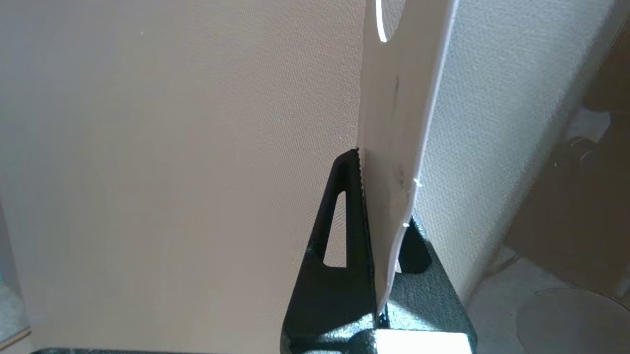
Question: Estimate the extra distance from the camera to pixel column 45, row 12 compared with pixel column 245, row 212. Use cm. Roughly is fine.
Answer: It's 12 cm farther away.

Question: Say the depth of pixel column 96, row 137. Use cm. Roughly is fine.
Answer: Estimated at 34 cm.

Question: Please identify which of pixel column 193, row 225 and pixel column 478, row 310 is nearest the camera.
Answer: Pretty sure it's pixel column 478, row 310.

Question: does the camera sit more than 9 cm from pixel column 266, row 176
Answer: yep

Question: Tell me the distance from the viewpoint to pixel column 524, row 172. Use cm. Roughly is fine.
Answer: About 13 cm.

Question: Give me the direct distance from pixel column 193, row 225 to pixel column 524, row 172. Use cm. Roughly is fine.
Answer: Approximately 23 cm.

